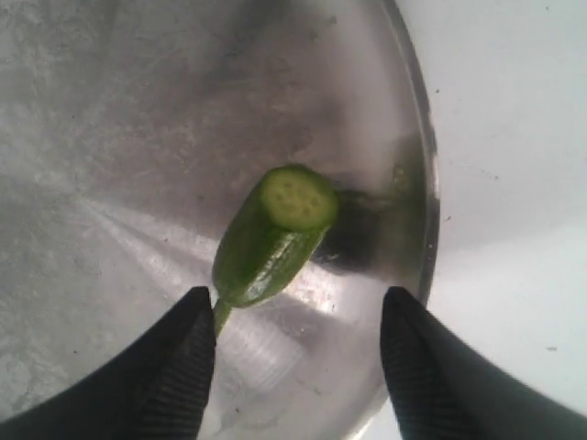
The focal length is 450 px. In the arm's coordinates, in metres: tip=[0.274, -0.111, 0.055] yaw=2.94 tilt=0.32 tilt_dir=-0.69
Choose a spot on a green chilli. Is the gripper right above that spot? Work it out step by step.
Green chilli: pixel (276, 234)
Where the gripper would land: (324, 275)
Offset right in the image ≈ -0.012 m
Offset up in the image ≈ 0.018 m
Image right, in the arm's axes = (cos(yaw), sin(yaw)) = (cos(2.94), sin(2.94)) = (-0.980, 0.200)
Image up, in the arm's axes = (-sin(yaw), cos(yaw)) = (-0.200, -0.980)
Move = offset right × image right + offset up × image up = -0.012 × (-0.980, 0.200) + 0.018 × (-0.200, -0.980) = (0.008, -0.020) m
Target = tip + move = (0.274, -0.111) + (0.008, -0.020) = (0.282, -0.131) m
Distance to move = √(0.008² + (-0.020)²) = 0.022 m
Lined up (within 0.02 m)? 0.022 ≥ 0.02, so no
